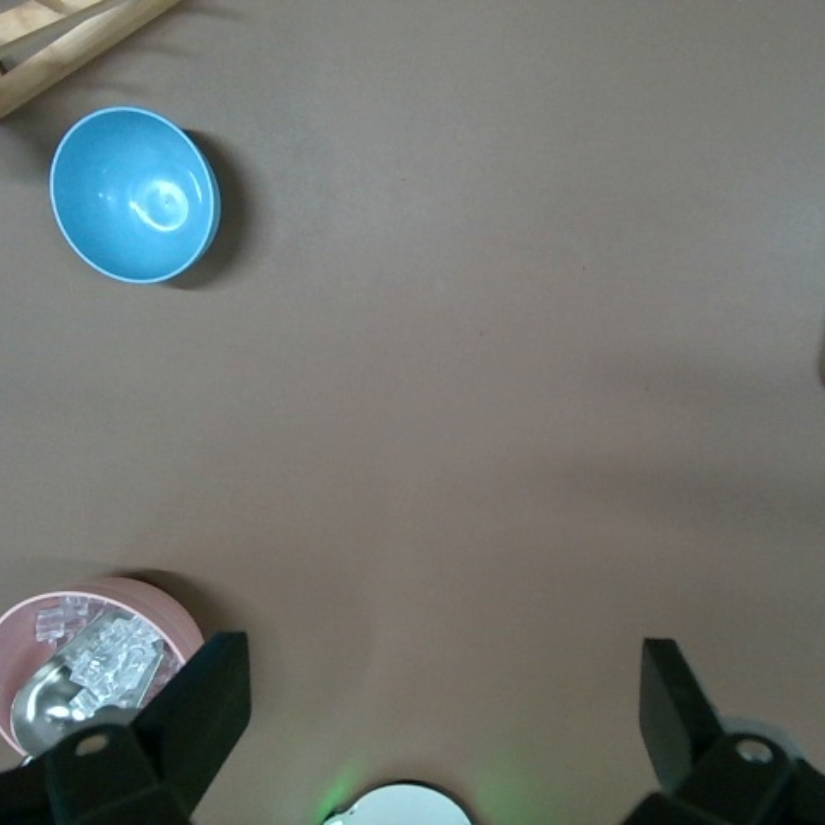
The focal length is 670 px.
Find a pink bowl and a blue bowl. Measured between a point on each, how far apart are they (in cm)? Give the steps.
Pink bowl: pixel (11, 653), depth ≈ 62.6 cm
Blue bowl: pixel (133, 184), depth ≈ 56.8 cm
Offset in the image plane ≈ 44.9 cm
Depth offset = 62.6 - 56.8 = 5.8 cm
Total distance = √(offset in the image plane² + depth offset²) = √(44.9² + 5.8²) = 45.3 cm
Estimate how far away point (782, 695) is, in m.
0.667
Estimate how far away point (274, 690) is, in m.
0.685
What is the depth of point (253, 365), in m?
0.612
